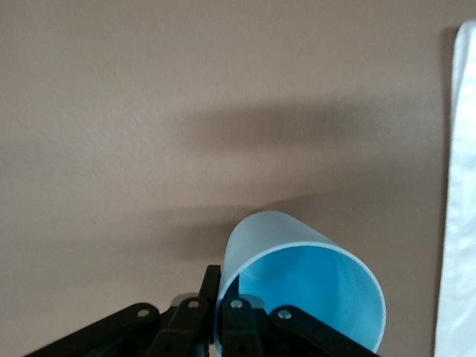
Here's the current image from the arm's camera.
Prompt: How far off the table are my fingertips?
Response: 5.7 cm

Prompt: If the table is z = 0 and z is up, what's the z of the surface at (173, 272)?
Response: 0.0 cm

